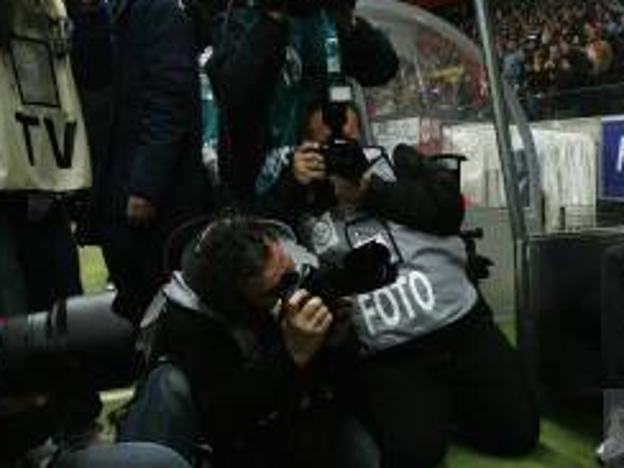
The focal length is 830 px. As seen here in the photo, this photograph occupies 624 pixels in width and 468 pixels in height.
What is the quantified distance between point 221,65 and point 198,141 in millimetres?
273

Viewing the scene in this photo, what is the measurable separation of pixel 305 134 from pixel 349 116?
18 centimetres

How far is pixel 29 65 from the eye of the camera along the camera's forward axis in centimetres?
229

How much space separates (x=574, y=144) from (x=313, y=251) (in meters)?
2.55

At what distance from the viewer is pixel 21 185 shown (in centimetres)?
221

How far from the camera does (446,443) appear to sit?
8.33 feet

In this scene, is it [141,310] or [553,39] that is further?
[553,39]

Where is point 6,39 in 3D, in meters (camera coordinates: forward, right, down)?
(2.24, -0.73, -0.47)

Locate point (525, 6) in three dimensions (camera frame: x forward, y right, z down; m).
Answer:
(4.87, 1.27, -1.35)

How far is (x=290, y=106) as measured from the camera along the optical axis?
2656mm

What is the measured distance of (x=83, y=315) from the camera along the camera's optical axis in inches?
41.8

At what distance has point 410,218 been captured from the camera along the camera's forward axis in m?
2.67

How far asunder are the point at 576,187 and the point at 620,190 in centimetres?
31

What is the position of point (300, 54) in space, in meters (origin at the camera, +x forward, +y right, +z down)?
(2.64, -0.02, -0.55)

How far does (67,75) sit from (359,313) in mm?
1037

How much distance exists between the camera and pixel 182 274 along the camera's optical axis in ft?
7.35

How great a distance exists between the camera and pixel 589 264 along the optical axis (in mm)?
2819

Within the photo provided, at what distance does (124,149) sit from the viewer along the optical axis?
8.86ft

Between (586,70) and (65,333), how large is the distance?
4.35m
